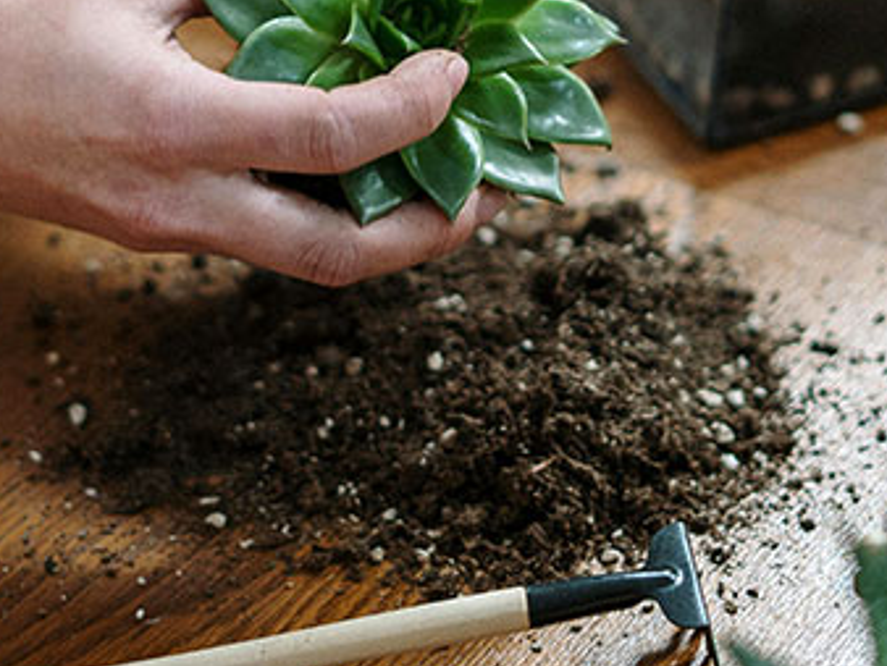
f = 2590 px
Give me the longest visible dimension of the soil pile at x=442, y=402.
about 18.1 cm
